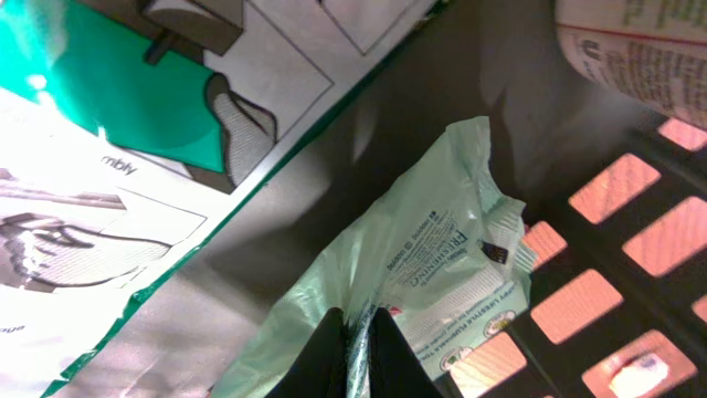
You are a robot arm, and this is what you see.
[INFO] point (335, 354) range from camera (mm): 70
